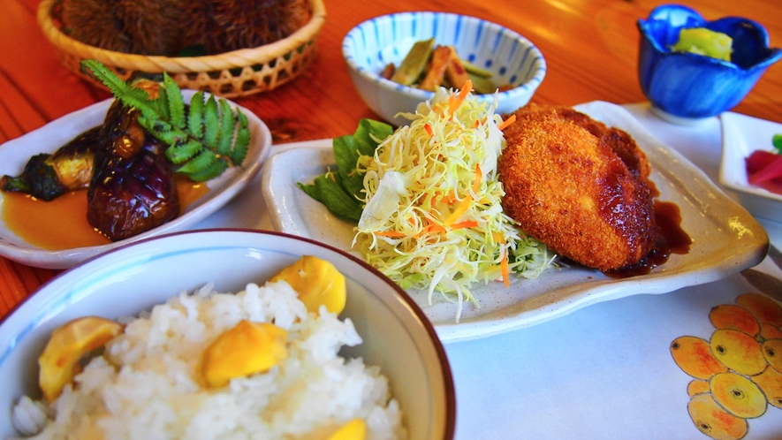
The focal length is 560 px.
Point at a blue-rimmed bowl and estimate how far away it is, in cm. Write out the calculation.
Location: (444, 31)
Opposite edges: (344, 56), (545, 63)
Size in pixels = sqrt((545 - 344)^2 + (63 - 56)^2) = 201 px
Actual size ≈ 13.3 cm
Distance from the camera = focal length * actual size / size in pixels = 560 * 13.3 / 201 = 37.1 cm
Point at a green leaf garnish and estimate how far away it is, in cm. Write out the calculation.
Location: (184, 128)
Opposite edges: (81, 63), (244, 158)
Size in pixels = sqrt((244 - 81)^2 + (158 - 63)^2) = 189 px
Actual size ≈ 9.4 cm
Distance from the camera = focal length * actual size / size in pixels = 560 * 9.4 / 189 = 27.9 cm
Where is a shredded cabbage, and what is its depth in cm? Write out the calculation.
Location: (443, 203)
Opposite edges: (425, 102), (459, 318)
Size in pixels = sqrt((459 - 425)^2 + (318 - 102)^2) = 219 px
Actual size ≈ 9.8 cm
Distance from the camera = focal length * actual size / size in pixels = 560 * 9.8 / 219 = 25.1 cm
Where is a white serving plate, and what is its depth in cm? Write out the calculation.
Location: (565, 285)
Opposite edges: (272, 222), (767, 246)
Size in pixels = sqrt((767 - 272)^2 + (246 - 222)^2) = 496 px
Actual size ≈ 22.6 cm
Distance from the camera = focal length * actual size / size in pixels = 560 * 22.6 / 496 = 25.5 cm
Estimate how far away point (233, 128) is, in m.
0.30
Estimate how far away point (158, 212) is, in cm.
24.9
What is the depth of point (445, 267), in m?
0.24
